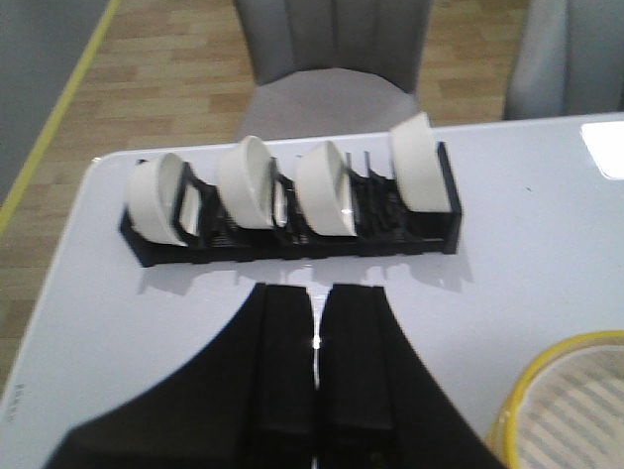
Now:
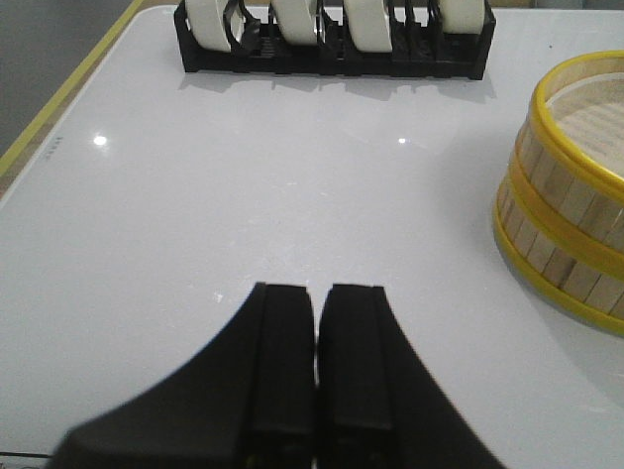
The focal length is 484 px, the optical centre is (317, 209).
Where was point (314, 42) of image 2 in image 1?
[270, 225]
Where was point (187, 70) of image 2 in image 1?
[142, 265]
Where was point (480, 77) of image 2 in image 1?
[454, 251]
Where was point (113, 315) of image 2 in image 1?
out of view
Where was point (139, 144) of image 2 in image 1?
[95, 392]
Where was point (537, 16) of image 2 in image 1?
[514, 138]
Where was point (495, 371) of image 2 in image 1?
out of view
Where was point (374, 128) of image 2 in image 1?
hidden
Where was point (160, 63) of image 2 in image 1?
[116, 254]
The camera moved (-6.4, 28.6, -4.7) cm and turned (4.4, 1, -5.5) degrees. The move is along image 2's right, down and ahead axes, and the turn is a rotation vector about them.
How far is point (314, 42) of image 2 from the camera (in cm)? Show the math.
Match in image 1: (270, 225)
Lens distortion: small
Corrected for the turn = (270, 225) rotated by (-4.4, -1, 5.5) degrees = (258, 257)
Parallax in y = 257 − 42 = 215 px
Pixels from centre = 257 − 209 = 48 px
Depth = (focal length × move down − pixels from centre × move ahead) ÷ parallax = (484 × 28.6 − 48 × (-4.7)) ÷ 215 = (13842.4 − (-225.6)) ÷ 215 = 14068 ÷ 215 = 65.4 cm
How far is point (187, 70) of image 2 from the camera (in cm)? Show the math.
Match in image 1: (142, 265)
Lens distortion: small
Corrected for the turn = (142, 265) rotated by (-4.4, -1, 5.5) degrees = (124, 286)
Parallax in y = 286 − 70 = 216 px
Pixels from centre = 286 − 209 = 77 px
Depth = (focal length × move down − pixels from centre × move ahead) ÷ parallax = (484 × 28.6 − 77 × (-4.7)) ÷ 216 = (13842.4 − (-361.9)) ÷ 216 = 14204.3 ÷ 216 = 65.8 cm
